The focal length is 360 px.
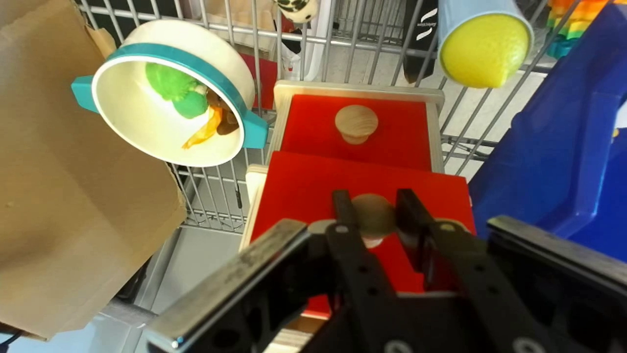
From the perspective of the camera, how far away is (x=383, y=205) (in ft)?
0.55

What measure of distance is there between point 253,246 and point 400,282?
8.8cm

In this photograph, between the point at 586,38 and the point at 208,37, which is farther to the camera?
the point at 208,37

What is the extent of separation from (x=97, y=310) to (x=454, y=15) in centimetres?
50.6

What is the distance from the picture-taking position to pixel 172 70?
0.29 meters

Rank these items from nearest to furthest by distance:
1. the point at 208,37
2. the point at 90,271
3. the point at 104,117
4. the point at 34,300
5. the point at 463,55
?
1. the point at 463,55
2. the point at 208,37
3. the point at 104,117
4. the point at 34,300
5. the point at 90,271

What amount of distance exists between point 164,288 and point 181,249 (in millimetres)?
129

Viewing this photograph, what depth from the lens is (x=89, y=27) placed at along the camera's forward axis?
1.019 feet

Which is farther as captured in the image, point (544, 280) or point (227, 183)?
point (227, 183)

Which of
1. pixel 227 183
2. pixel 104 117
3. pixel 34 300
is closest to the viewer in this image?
pixel 104 117

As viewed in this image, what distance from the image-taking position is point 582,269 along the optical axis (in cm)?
10.1

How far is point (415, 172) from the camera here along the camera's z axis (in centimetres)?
20.4

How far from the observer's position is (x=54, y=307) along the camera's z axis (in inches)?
15.54

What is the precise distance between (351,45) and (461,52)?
114 mm

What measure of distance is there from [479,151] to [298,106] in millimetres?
216

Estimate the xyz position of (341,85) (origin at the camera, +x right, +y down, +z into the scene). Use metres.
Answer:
(0.026, -0.081, 0.317)

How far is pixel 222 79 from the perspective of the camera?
266 millimetres

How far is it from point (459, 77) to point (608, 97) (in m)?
0.08

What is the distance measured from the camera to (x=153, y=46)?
0.25m

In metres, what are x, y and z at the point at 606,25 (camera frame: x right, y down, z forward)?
(0.173, -0.089, 0.212)

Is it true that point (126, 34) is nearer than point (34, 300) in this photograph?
Yes

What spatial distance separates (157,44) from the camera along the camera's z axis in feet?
0.83

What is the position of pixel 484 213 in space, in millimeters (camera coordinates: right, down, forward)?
(157, 34, 328)
